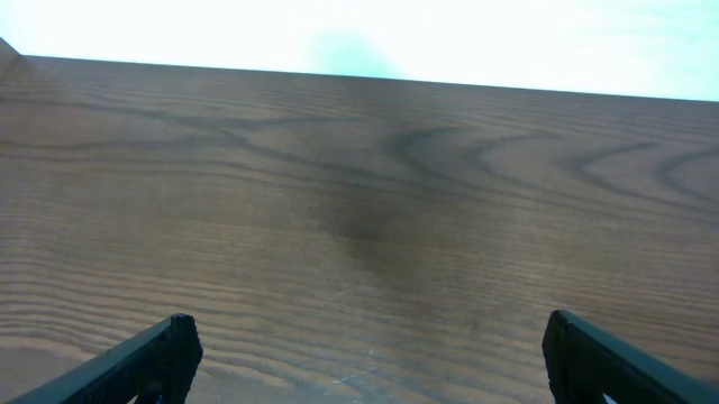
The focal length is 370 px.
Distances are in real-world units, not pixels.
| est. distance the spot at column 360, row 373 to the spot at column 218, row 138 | 30.2 centimeters |
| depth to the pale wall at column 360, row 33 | 39.9 centimeters |
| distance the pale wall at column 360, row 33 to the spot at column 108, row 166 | 32.7 centimeters |
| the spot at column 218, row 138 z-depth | 42.9 centimeters |
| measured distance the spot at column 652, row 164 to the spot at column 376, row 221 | 30.8 centimeters |
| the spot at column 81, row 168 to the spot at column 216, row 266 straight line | 21.5 centimeters |
